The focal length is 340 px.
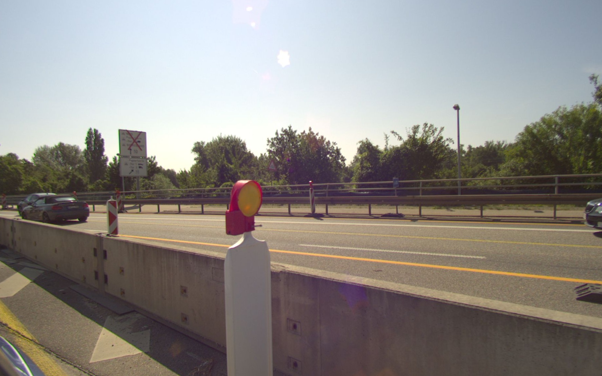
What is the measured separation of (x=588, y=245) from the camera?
23.9 feet

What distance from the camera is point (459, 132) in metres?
15.9

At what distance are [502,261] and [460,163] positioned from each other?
416 inches

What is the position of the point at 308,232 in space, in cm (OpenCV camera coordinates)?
(26, 143, 1140)

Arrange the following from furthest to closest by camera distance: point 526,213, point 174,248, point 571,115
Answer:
point 571,115
point 526,213
point 174,248

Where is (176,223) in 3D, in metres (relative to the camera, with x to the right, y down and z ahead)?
(-5.91, 1.66, 16.09)

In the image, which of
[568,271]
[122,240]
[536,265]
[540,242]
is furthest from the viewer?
[122,240]

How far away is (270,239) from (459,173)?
10.2 meters

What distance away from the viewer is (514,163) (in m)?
16.2

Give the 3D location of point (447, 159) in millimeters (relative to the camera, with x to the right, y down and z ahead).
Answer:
(7163, -1341, 16935)

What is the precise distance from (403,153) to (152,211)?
18.7 metres

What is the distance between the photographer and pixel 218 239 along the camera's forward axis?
10592mm

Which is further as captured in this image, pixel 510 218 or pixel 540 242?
pixel 510 218

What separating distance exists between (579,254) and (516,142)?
424 inches

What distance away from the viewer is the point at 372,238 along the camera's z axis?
9.49 m

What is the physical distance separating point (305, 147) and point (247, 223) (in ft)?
45.0

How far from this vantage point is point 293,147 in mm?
27926

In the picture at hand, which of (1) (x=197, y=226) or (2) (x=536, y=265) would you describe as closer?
(2) (x=536, y=265)

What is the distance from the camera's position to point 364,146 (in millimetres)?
19464

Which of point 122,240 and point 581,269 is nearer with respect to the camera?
point 581,269

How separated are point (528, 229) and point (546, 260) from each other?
4258 millimetres

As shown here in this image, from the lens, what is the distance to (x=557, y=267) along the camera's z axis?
5.67m

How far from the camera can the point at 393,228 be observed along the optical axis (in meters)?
11.1
